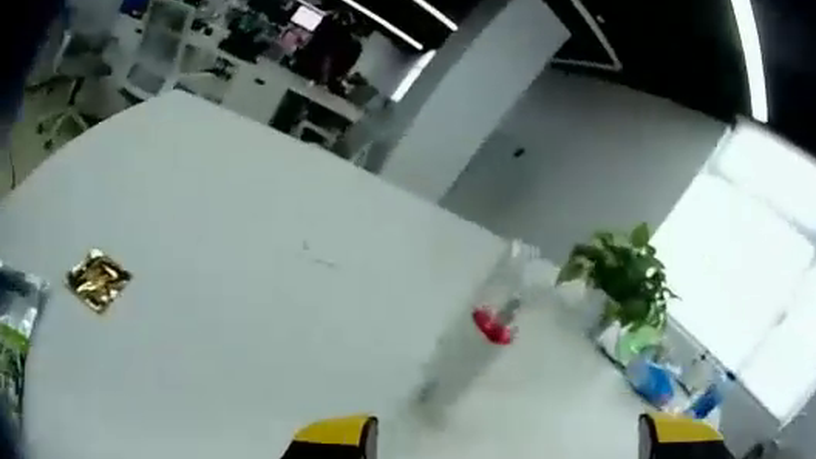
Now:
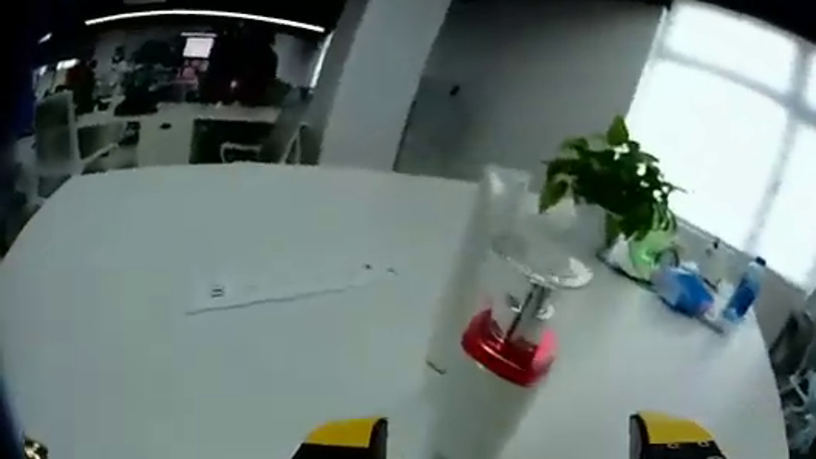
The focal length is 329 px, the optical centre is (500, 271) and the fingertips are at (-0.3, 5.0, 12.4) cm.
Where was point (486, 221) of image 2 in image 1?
[499, 276]
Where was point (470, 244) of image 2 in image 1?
[479, 292]
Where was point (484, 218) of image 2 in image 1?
[498, 273]
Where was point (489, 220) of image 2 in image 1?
[502, 276]
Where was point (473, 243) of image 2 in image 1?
[482, 292]
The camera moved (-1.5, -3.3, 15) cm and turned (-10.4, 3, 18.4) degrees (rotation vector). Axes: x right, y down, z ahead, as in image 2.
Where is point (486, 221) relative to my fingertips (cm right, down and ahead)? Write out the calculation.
Same point in image 1: (499, 276)
Lens distortion: too large to triangulate
Estimated depth ≈ 18.4 cm
Right of the camera = (x - centre x) · depth / focal length = (486 - 500) · 18.4 / 329 = -0.8 cm
Down from the camera = (y - centre y) · depth / focal length = (221 - 271) · 18.4 / 329 = -2.8 cm
Offset = (right, down, depth) - fingertips = (-0.8, -2.8, 18.4) - (-0.3, 5.0, 12.4) = (-0.5, -7.8, 6.0) cm
Between the fingers? no
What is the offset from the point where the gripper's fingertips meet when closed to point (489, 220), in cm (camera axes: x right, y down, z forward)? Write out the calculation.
Same point in image 1: (502, 276)
Lens distortion: too large to triangulate
Estimated depth ≈ 18.4 cm
Right of the camera = (x - centre x) · depth / focal length = (489 - 500) · 18.4 / 329 = -0.6 cm
Down from the camera = (y - centre y) · depth / focal length = (220 - 271) · 18.4 / 329 = -2.9 cm
Offset = (right, down, depth) - fingertips = (-0.6, -2.9, 18.4) - (-0.3, 5.0, 12.4) = (-0.3, -7.9, 6.0) cm
Between the fingers? no
